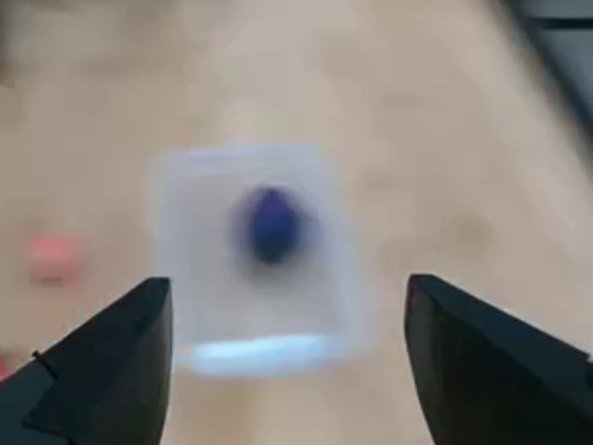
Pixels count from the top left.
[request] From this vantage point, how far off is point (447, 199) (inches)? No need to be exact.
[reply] 21 in from the camera.
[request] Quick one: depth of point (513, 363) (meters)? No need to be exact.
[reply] Maybe 0.08 m.
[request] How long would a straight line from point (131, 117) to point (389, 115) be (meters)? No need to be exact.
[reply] Looks like 0.23 m.
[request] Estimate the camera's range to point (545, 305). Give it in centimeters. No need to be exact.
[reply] Around 47 cm.
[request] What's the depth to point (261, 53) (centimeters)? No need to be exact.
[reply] Close to 62 cm.
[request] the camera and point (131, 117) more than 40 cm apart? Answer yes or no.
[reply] yes
